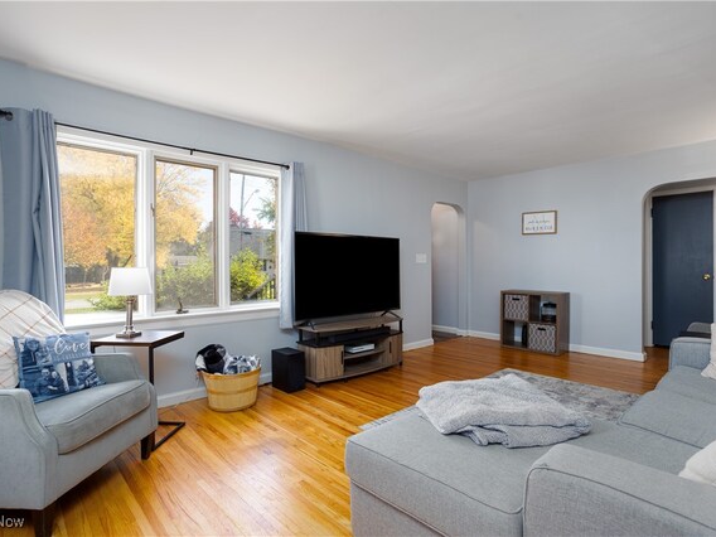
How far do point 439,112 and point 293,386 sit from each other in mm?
2774

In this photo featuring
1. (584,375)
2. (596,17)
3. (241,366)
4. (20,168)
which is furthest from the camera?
(584,375)

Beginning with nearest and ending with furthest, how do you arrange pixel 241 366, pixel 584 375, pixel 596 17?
pixel 596 17
pixel 241 366
pixel 584 375

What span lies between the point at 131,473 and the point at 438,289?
214 inches

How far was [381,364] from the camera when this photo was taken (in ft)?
13.7

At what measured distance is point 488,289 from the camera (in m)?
6.11

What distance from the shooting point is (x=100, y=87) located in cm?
288

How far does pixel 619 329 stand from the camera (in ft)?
15.8

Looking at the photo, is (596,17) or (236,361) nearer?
(596,17)

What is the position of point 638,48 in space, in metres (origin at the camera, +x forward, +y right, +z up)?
(2.37, 1.72, 1.35)

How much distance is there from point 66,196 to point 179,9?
172 centimetres

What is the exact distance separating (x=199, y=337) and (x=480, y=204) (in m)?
4.65

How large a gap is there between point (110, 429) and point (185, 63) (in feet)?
7.40

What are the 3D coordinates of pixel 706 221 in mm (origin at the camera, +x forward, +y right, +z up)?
(4964, 4485, 606)

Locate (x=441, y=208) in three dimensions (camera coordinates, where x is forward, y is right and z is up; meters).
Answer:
(6.86, 1.49, 1.06)

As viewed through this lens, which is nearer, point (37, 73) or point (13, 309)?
point (13, 309)

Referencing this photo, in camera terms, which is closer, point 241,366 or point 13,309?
point 13,309

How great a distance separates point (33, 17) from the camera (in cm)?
207

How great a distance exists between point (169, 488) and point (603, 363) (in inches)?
181

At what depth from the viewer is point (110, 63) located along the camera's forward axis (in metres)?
2.54

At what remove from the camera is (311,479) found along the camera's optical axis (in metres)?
2.12

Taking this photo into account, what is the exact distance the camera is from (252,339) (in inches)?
147

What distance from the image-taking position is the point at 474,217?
20.5 feet
